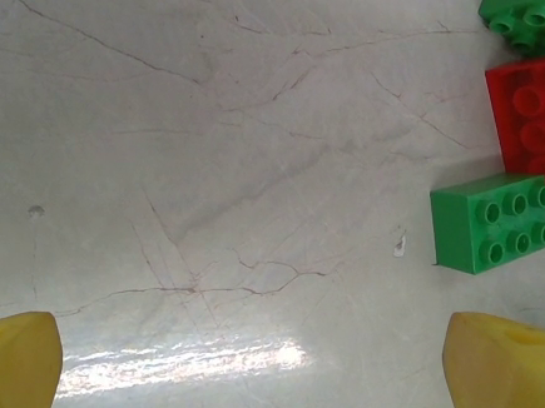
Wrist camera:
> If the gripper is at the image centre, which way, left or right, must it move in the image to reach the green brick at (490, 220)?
right
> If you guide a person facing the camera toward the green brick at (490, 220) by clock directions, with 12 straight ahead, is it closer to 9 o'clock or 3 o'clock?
9 o'clock
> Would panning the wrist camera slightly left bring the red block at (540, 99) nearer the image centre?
no
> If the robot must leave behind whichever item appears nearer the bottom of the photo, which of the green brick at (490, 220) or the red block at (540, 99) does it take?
the red block
